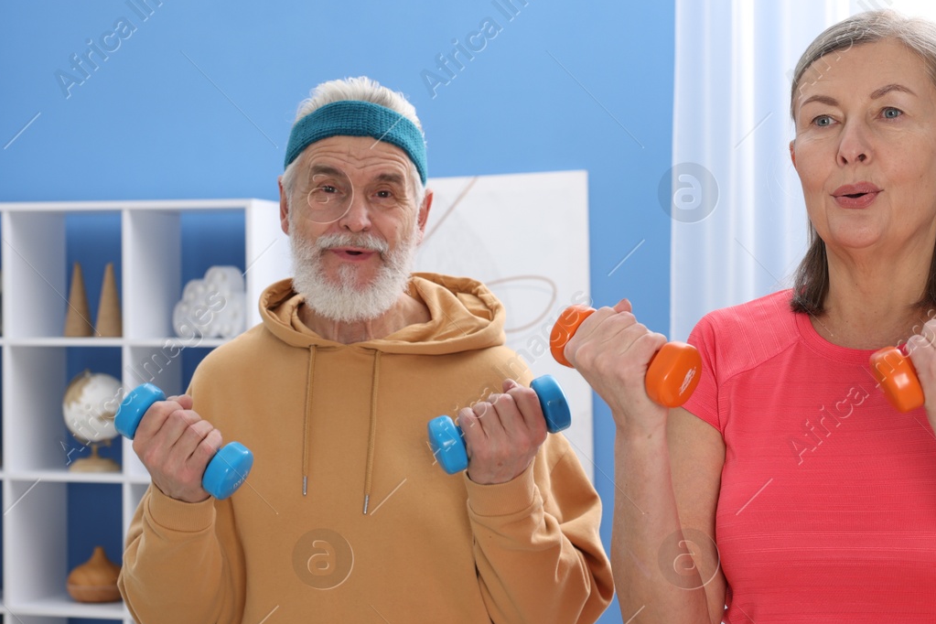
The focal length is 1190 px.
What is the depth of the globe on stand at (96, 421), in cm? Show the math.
Endpoints: (94, 372), (89, 472)
Physical span ≈ 26.5 cm
Span in the image = √((94 - 89)² + (472 - 372)²) = 100 px
Distance = focal length × physical span / span in the image = 1190 × 26.5 / 100 = 315.4 cm
